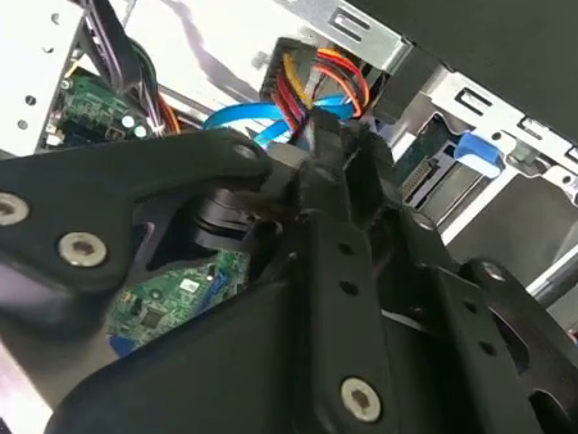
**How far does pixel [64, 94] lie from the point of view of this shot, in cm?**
about 31.9 cm

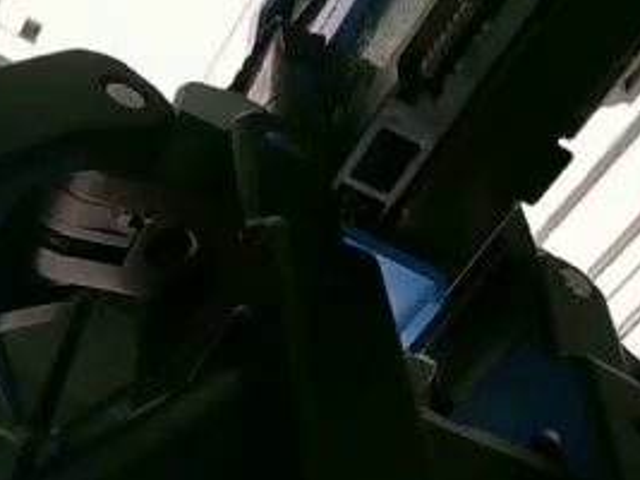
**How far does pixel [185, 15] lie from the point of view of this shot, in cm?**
about 44.3 cm

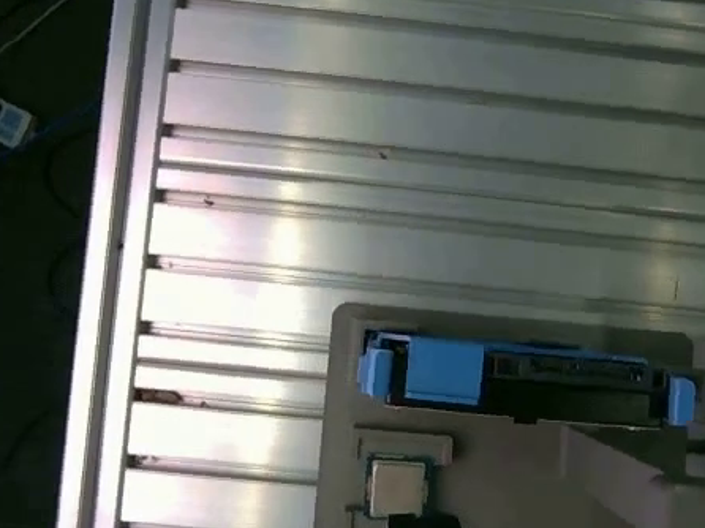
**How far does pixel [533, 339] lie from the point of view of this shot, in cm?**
about 36.6 cm

